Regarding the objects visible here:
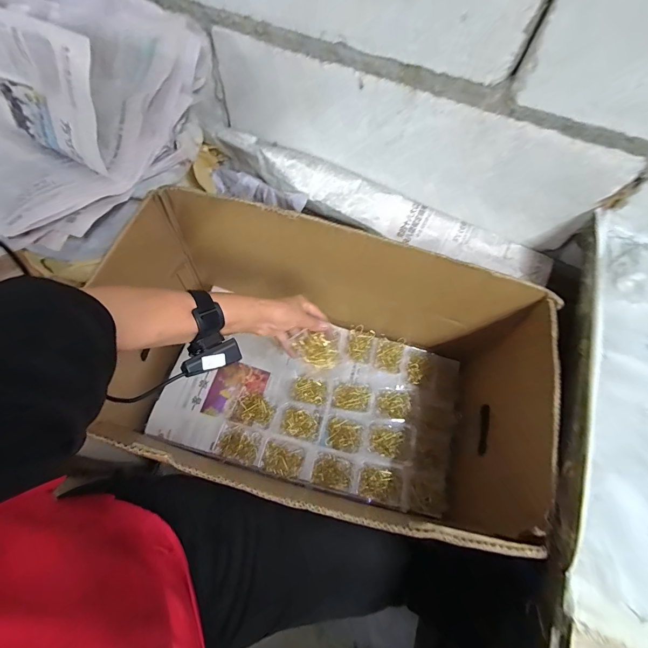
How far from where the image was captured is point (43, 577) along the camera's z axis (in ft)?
0.66

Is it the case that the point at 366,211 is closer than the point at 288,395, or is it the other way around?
the point at 366,211

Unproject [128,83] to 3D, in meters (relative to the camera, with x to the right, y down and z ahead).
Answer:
(-0.259, -0.320, 0.460)

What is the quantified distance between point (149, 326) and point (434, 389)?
53.5cm

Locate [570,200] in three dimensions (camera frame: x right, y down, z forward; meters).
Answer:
(0.354, -0.177, 0.499)

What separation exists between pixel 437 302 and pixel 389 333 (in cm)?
16.0

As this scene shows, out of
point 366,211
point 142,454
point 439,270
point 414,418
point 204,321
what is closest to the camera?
point 142,454

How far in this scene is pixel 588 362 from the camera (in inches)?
16.31

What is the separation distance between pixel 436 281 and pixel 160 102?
18.06 inches

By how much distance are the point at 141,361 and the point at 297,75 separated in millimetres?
520

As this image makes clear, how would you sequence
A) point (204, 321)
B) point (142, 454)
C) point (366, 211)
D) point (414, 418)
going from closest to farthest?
point (142, 454), point (204, 321), point (366, 211), point (414, 418)

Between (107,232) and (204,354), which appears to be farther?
(107,232)

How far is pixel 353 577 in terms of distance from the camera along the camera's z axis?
1.507 feet

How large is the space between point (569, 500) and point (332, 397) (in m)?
0.40

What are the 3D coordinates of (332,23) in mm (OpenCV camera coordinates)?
(10, -371, 428)

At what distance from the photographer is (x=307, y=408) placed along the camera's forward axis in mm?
668

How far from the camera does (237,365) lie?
679 mm

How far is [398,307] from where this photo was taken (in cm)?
64.1

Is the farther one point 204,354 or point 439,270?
point 439,270

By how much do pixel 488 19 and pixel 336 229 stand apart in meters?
0.27

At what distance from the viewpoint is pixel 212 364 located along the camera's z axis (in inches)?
16.80

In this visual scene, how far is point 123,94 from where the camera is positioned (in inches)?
18.17

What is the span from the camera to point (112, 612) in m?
0.24
